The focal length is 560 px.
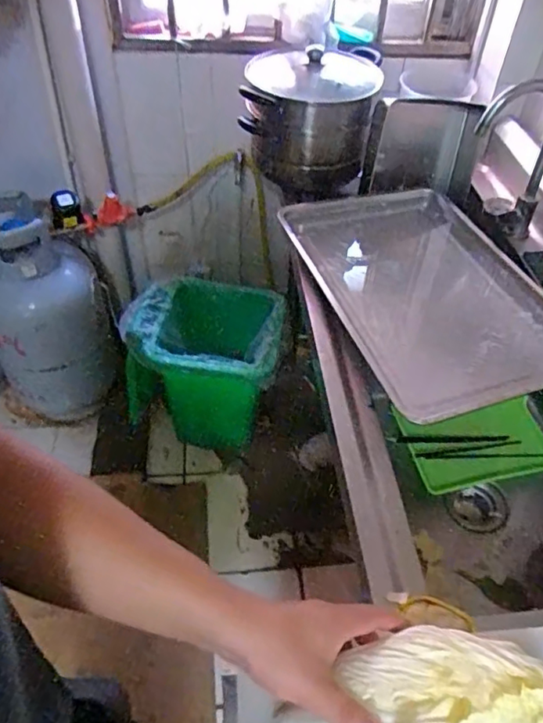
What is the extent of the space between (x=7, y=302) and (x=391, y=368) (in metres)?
1.026

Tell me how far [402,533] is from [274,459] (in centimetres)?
98.9

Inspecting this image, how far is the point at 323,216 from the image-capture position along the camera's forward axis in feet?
3.983

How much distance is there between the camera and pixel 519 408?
3.540 feet

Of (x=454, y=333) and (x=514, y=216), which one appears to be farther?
(x=514, y=216)

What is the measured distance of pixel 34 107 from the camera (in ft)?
5.020

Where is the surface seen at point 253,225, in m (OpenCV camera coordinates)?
(-0.055, -0.434, 1.792)

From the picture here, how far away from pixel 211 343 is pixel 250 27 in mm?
851

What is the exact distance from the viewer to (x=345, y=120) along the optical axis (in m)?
1.156

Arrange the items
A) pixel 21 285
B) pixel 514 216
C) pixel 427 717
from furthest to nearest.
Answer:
pixel 21 285 → pixel 514 216 → pixel 427 717

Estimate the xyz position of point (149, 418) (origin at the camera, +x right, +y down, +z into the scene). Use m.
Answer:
(-0.371, 0.172, 1.719)

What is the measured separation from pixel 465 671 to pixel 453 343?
0.664 metres

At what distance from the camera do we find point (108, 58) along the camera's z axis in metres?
1.485

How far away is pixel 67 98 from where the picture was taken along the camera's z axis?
149.8 centimetres

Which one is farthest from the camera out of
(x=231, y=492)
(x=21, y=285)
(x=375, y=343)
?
(x=231, y=492)

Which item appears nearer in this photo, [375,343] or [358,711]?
[358,711]

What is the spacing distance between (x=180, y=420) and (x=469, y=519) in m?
0.974

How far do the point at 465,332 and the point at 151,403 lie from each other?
1.026 m

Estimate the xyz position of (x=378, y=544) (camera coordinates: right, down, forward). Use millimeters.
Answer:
(145, 249, 757)

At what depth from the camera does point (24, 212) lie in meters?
1.512

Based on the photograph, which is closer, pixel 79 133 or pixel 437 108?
pixel 437 108

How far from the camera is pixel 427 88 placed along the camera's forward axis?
4.778 feet

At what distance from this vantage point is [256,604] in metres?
0.419
